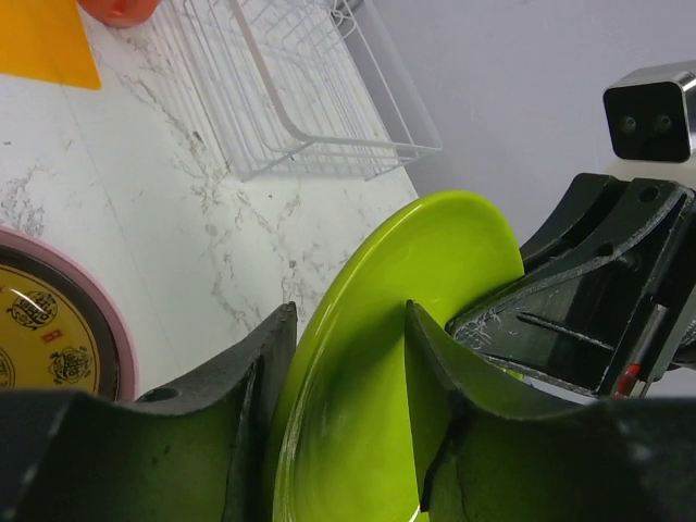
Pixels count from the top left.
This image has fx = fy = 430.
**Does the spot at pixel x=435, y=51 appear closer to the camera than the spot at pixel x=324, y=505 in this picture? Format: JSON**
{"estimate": false}

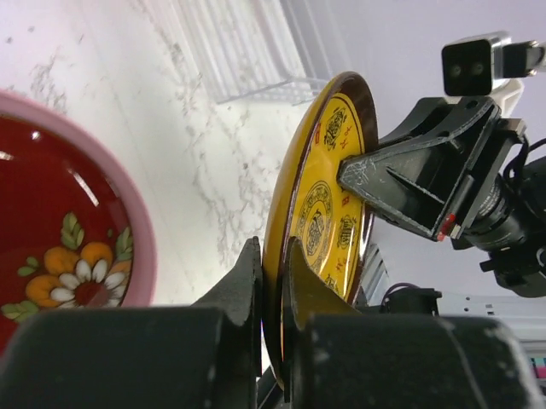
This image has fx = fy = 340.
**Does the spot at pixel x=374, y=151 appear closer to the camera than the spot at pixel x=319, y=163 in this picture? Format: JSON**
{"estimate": false}

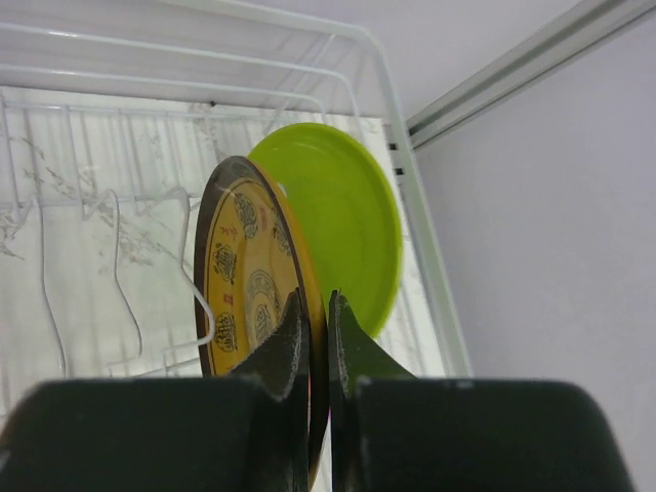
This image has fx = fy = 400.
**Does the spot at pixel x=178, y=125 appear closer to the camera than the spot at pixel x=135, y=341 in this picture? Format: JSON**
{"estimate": false}

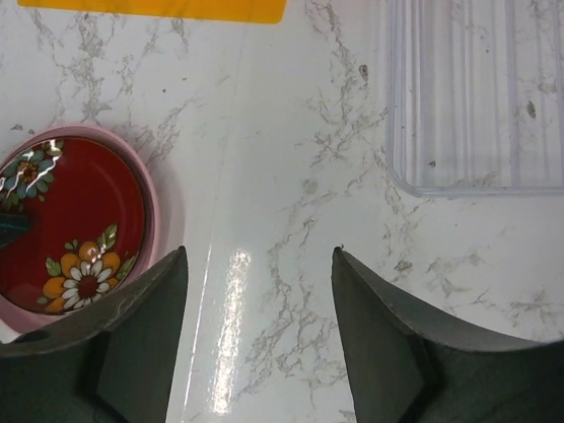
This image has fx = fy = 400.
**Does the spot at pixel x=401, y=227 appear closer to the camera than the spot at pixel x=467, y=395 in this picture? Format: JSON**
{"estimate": false}

